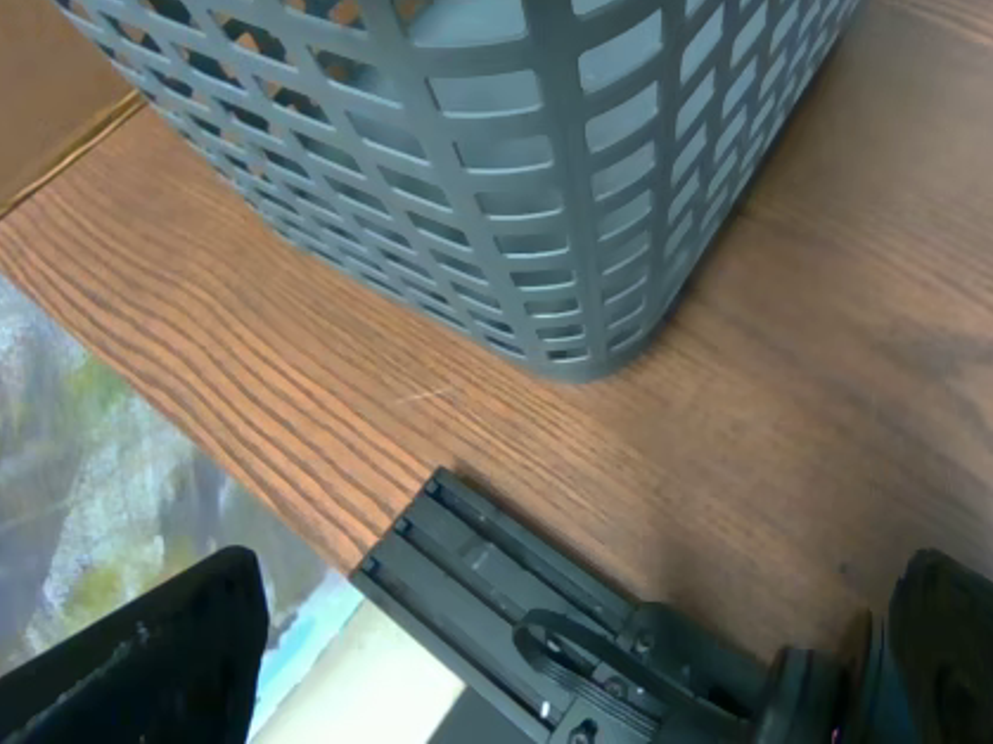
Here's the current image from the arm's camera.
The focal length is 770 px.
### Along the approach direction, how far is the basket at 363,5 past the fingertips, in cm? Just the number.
10.1

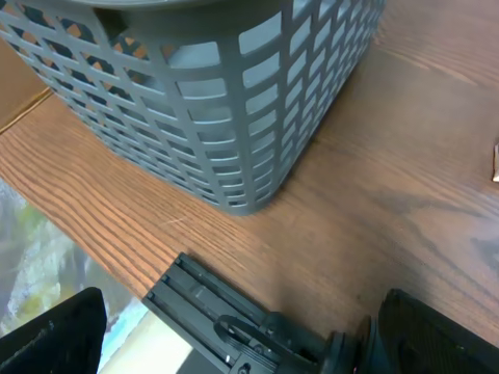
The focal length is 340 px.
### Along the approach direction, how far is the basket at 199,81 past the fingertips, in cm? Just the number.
11.2

